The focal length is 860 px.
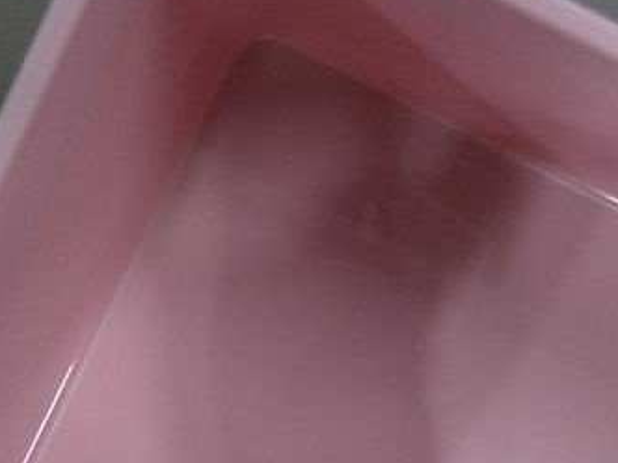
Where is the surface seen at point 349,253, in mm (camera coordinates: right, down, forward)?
(10, 6, 217)

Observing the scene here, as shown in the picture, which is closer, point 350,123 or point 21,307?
point 21,307

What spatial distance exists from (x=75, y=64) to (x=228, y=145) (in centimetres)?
9.2

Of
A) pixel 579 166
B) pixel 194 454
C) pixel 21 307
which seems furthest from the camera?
pixel 194 454

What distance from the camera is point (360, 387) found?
0.220 metres

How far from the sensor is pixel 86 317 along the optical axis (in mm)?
213

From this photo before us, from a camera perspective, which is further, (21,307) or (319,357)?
(319,357)

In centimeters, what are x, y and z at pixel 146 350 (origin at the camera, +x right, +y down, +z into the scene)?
(-4.2, 3.0, 22.1)

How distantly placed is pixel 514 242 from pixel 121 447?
113 mm

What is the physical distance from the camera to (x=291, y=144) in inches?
8.47

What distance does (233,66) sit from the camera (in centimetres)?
21.4

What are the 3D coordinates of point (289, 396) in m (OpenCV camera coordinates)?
(-0.005, 0.042, 0.221)

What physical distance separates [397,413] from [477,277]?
4.0cm

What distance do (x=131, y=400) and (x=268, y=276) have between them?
48mm

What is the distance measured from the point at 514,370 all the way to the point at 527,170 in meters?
0.051

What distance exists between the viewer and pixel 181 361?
0.724ft

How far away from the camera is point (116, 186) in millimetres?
181

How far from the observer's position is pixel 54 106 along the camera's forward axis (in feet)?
0.409

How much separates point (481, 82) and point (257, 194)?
0.072 meters

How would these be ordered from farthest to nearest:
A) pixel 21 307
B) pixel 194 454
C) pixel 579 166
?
pixel 194 454 > pixel 579 166 > pixel 21 307

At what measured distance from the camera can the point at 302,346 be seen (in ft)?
0.720

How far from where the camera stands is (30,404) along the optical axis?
202 mm
